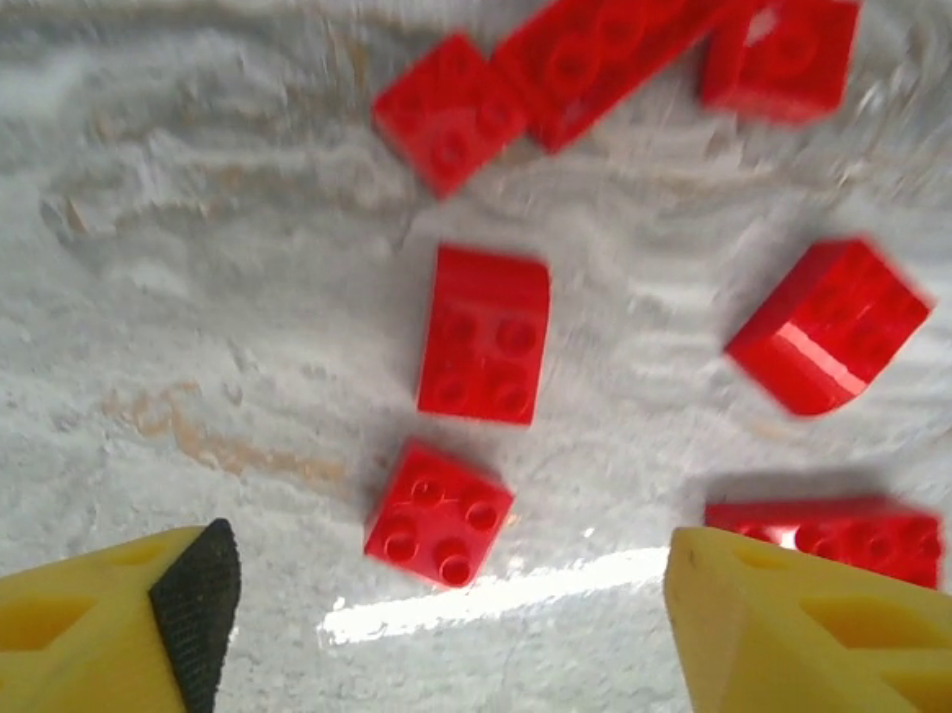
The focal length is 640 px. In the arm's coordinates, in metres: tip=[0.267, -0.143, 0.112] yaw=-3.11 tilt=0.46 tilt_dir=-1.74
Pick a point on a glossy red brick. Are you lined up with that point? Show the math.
Glossy red brick: pixel (438, 518)
Spot straight below the gripper: (417, 453)
Offset right in the picture: about 0.005 m
Offset up in the picture: about -0.018 m
Picture right, in the arm's axes = (cos(yaw), sin(yaw)) = (cos(-3.11), sin(-3.11)) = (-1.000, -0.032)
Picture up, in the arm's axes = (-sin(yaw), cos(yaw)) = (0.032, -1.000)
Move = offset right * picture right + offset up * picture up = 0.005 * (-1.000, -0.032) + (-0.018) * (0.032, -1.000) = (-0.006, 0.018) m
New position = tip + move = (0.267, -0.143) + (-0.006, 0.018) = (0.261, -0.125) m
Length of the move = sqrt((-0.006)^2 + 0.018^2) = 0.019 m
Lined up (within 0.02 m)? 0.019 < 0.02, so yes
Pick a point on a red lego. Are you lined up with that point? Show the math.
Red lego: pixel (841, 314)
Spot straight below the gripper: (417, 453)
Offset right in the picture: about 0.122 m
Offset up in the picture: about 0.037 m
Picture right, in the arm's axes = (cos(yaw), sin(yaw)) = (cos(-3.11), sin(-3.11)) = (-1.000, -0.032)
Picture up, in the arm's axes = (-sin(yaw), cos(yaw)) = (0.032, -1.000)
Move = offset right * picture right + offset up * picture up = 0.122 * (-1.000, -0.032) + 0.037 * (0.032, -1.000) = (-0.121, -0.041) m
New position = tip + move = (0.267, -0.143) + (-0.121, -0.041) = (0.146, -0.184) m
Length of the move = sqrt((-0.121)^2 + (-0.041)^2) = 0.128 m
Lined up (within 0.02 m)? 0.128 >= 0.02, so no
